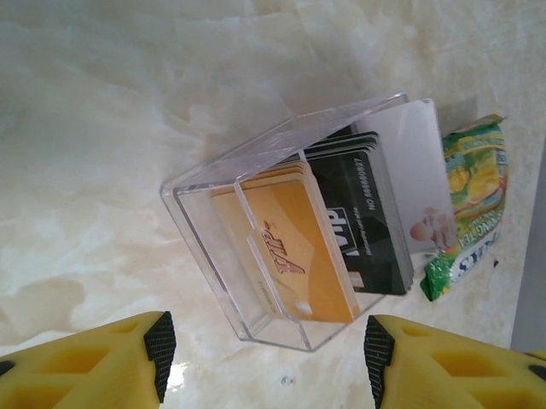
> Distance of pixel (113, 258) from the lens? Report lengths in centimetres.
Looks like 15.6 centimetres.
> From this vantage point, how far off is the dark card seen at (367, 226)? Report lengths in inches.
6.6 inches.
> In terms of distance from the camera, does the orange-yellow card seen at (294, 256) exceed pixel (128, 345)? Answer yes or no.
yes
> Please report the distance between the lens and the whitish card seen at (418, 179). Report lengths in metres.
Roughly 0.176 metres from the viewpoint.
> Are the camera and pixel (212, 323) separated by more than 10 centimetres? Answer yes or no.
yes
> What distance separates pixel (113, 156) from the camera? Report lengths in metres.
0.151 metres.
